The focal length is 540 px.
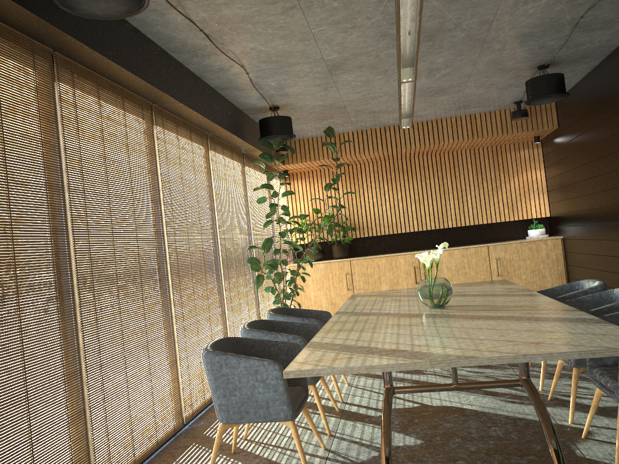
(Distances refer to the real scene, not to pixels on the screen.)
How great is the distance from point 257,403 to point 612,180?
563 centimetres

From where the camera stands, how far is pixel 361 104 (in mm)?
7636

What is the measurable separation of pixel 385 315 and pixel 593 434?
1.70m

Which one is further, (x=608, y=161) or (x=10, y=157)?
(x=608, y=161)

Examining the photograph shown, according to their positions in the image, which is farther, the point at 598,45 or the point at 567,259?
the point at 567,259

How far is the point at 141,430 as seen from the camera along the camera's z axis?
13.9 feet

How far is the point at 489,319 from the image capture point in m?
3.68

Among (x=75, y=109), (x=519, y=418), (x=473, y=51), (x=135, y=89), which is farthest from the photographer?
(x=473, y=51)

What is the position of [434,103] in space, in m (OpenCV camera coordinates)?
(1.87, -1.92, 8.03)

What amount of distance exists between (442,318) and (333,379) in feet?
5.87

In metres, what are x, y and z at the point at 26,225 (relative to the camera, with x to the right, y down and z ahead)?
(-1.68, -0.04, 3.19)

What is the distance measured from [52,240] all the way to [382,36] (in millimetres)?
3500

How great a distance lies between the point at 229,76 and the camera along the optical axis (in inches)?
229

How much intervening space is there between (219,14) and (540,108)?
650 centimetres

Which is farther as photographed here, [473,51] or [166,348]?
[473,51]

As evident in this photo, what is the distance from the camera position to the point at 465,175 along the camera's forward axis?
399 inches

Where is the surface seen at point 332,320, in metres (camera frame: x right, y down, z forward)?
(0.19, 0.74, 4.46)

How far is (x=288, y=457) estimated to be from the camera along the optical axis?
4.03 metres

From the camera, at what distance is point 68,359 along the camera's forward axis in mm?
3434

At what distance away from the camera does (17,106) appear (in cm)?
323

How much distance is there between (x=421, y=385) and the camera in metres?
3.38

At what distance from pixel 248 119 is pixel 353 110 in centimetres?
156

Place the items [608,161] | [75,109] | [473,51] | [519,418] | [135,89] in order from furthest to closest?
[608,161] → [473,51] → [135,89] → [519,418] → [75,109]
